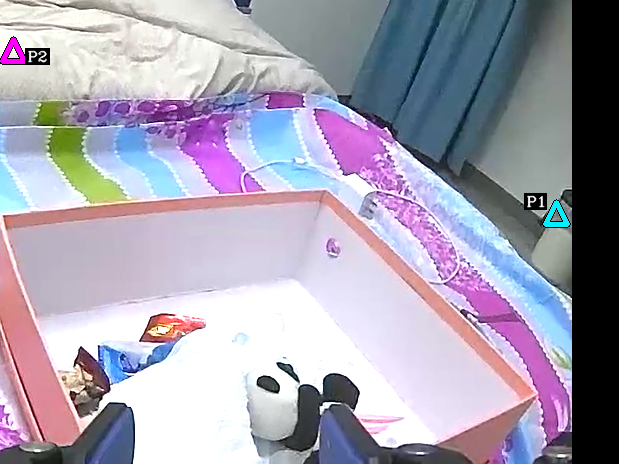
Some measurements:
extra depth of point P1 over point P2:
1.38 meters
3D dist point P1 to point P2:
1.93 meters
